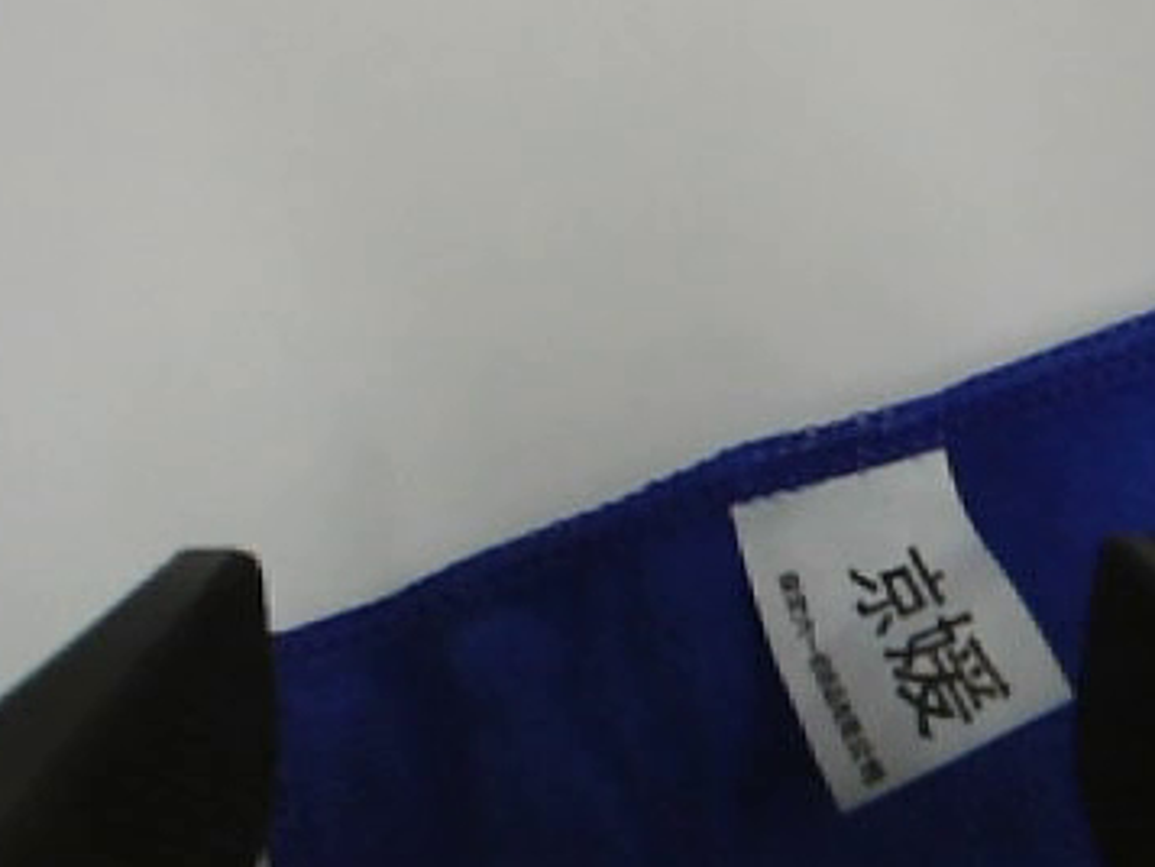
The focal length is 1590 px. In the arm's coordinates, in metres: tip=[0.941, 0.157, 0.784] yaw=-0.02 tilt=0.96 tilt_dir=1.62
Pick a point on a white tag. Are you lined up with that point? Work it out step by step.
White tag: at (881, 625)
Where the gripper would land if lowered straight down: (705, 836)
Error right in the image ≈ 0.020 m
Error up in the image ≈ 0.022 m
Image right, in the arm's axes = (cos(yaw), sin(yaw)) = (cos(-0.02), sin(-0.02)) = (1.000, -0.020)
Image up, in the arm's axes = (-sin(yaw), cos(yaw)) = (0.020, 1.000)
Move = error right × image right + error up × image up = 0.020 × (1.000, -0.020) + 0.022 × (0.020, 1.000) = (0.020, 0.022) m
Goal = tip + move = (0.941, 0.157) + (0.020, 0.022) = (0.961, 0.179) m
Distance to move = √(0.020² + 0.022²) = 0.030 m
Lined up (within 0.02 m)? 0.030 ≥ 0.02, so no
